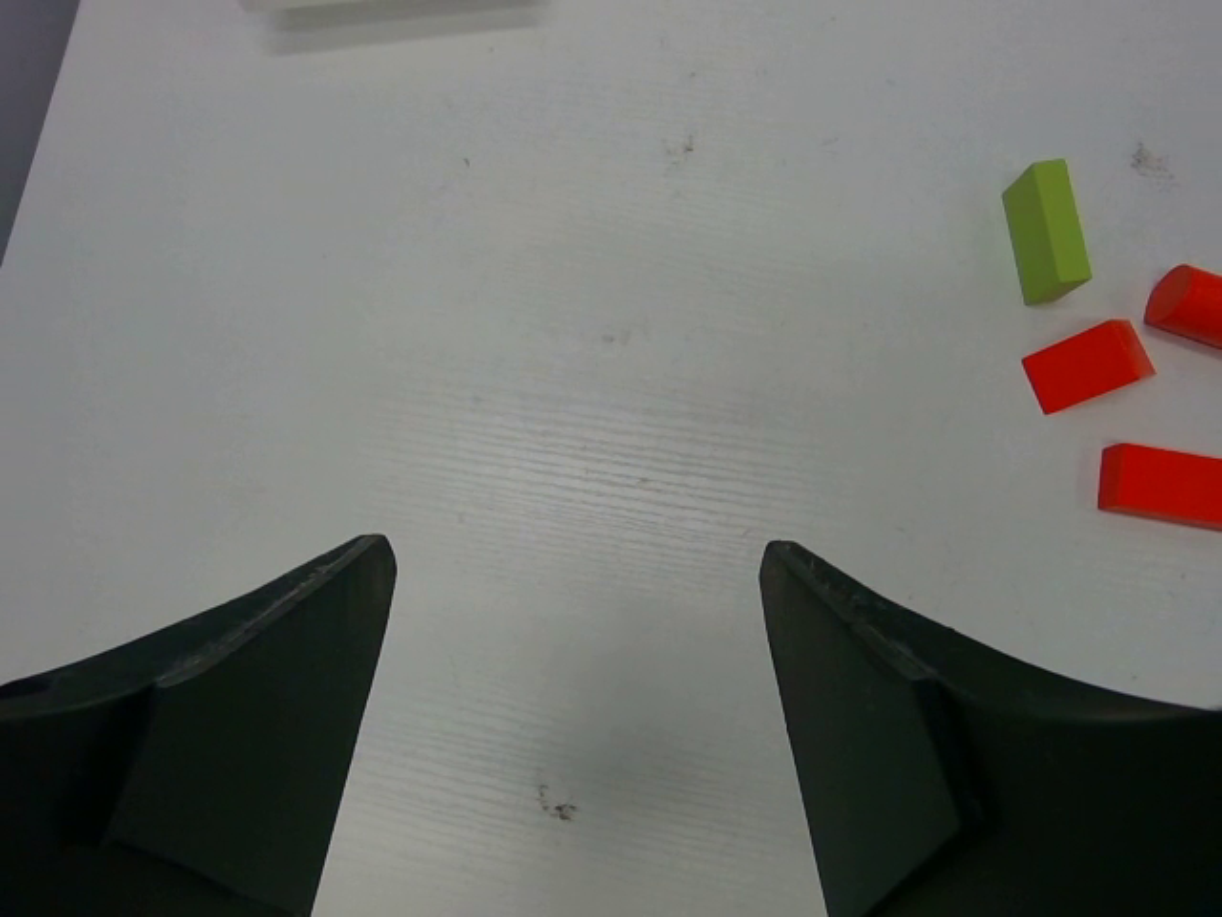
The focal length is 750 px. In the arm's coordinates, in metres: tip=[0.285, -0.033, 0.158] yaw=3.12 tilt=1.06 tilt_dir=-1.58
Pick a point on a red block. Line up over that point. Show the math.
Red block: at (1148, 482)
Going straight down, the gripper lands at: (594, 579)
Error right in the picture ≈ 0.209 m
Error up in the picture ≈ 0.037 m
Picture right, in the arm's axes = (cos(yaw), sin(yaw)) = (cos(3.12), sin(3.12)) = (-1.000, 0.022)
Picture up, in the arm's axes = (-sin(yaw), cos(yaw)) = (-0.022, -1.000)
Move = error right × picture right + error up × picture up = 0.209 × (-1.000, 0.022) + 0.037 × (-0.022, -1.000) = (-0.210, -0.032) m
New position = tip + move = (0.285, -0.033) + (-0.210, -0.032) = (0.075, -0.065) m
Distance to move = √((-0.210)² + (-0.032)²) = 0.212 m
Lined up to begin with (within 0.02 m)? 0.212 ≥ 0.02, so no
